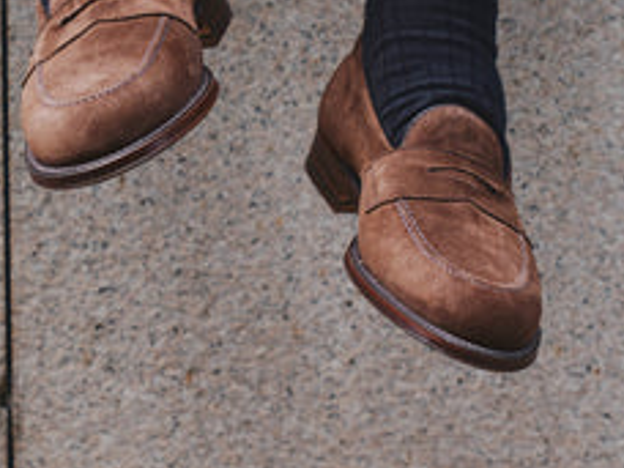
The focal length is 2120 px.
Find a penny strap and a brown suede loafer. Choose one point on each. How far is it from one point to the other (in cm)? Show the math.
Penny strap: pixel (439, 184), depth ~ 132.0 cm
Brown suede loafer: pixel (431, 225), depth ~ 130.3 cm
Offset in the image plane ~ 2.6 cm
Depth offset = 132.0 - 130.3 = 1.7 cm
Straight-line distance = sqrt(offset in the image plane**2 + depth offset**2) = sqrt(2.6**2 + 1.7**2) = 3.1 cm
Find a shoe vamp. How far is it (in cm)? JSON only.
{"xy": [121, 64], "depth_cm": 126.8}
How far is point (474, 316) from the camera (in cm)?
127.4
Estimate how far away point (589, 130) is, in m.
1.58
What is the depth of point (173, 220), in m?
1.58
